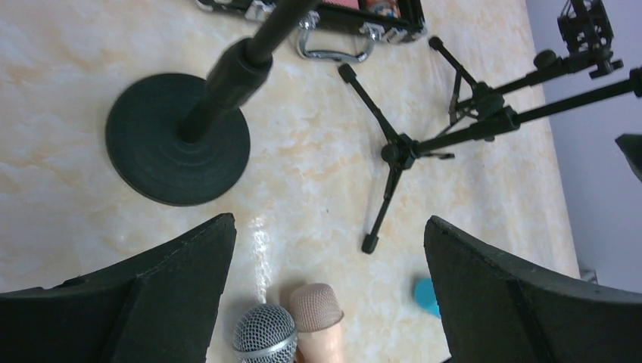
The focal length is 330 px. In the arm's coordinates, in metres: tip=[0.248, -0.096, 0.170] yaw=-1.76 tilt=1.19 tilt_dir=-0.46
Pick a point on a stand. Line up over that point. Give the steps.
Stand: pixel (177, 132)
Going straight down, the gripper lands at: (221, 241)
Error right in the image ≈ -0.048 m
Error up in the image ≈ 0.079 m
Image right, in the arm's axes = (cos(yaw), sin(yaw)) = (cos(-1.76), sin(-1.76)) = (-0.188, -0.982)
Image up, in the arm's axes = (-sin(yaw), cos(yaw)) = (0.982, -0.188)
Move = error right × image right + error up × image up = -0.048 × (-0.188, -0.982) + 0.079 × (0.982, -0.188) = (0.087, 0.032) m
New position = tip + move = (0.248, -0.096) + (0.087, 0.032) = (0.335, -0.064) m
Distance to move = √(0.087² + 0.032²) = 0.093 m
Already lined up (within 0.02 m)? 0.093 ≥ 0.02, so no
